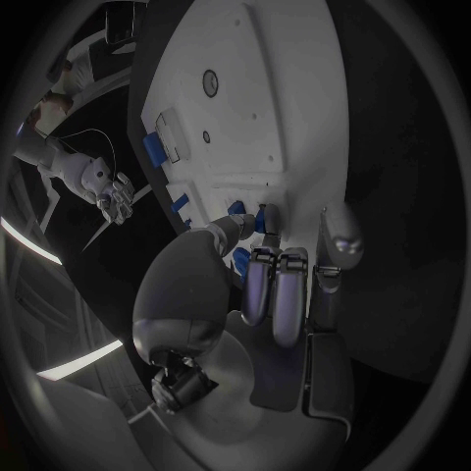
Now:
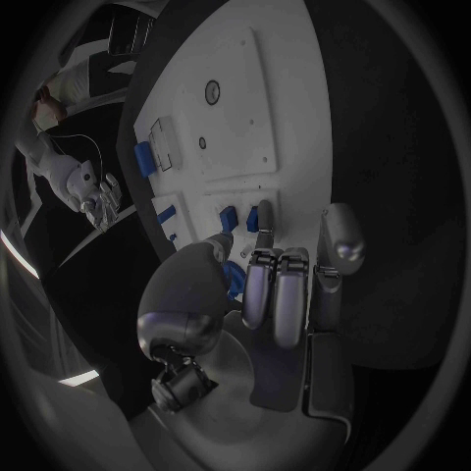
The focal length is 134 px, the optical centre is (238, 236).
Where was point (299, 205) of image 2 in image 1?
[308, 208]
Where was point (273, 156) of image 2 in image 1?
[279, 156]
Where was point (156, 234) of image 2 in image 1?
[174, 217]
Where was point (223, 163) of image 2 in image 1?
[228, 159]
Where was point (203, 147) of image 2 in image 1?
[208, 141]
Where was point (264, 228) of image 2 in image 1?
[270, 230]
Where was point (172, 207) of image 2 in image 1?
[185, 196]
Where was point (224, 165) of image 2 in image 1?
[229, 161]
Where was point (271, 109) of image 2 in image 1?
[276, 101]
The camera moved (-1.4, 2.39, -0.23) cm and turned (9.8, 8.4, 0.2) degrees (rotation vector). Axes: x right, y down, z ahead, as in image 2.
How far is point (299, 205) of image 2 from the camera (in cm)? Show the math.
In image 1: (308, 208)
Lens distortion: too large to triangulate
Depth by eye: about 12.5 cm
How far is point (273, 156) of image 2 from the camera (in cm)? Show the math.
In image 1: (279, 156)
Lens distortion: too large to triangulate
Depth by eye: about 11.1 cm
